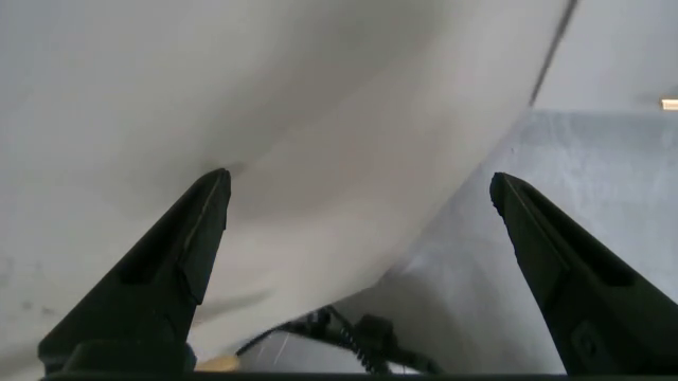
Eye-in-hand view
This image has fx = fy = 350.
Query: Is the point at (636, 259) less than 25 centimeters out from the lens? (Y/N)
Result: N
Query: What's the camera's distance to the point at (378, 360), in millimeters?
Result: 492 millimeters, roughly.
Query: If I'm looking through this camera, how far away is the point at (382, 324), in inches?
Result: It's roughly 23.6 inches from the lens.
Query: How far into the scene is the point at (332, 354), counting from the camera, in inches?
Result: Close to 20.2 inches.
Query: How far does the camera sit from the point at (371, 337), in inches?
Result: The depth is 21.9 inches.
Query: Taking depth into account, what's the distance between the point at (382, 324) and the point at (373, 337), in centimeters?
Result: The distance is about 4.9 centimeters.
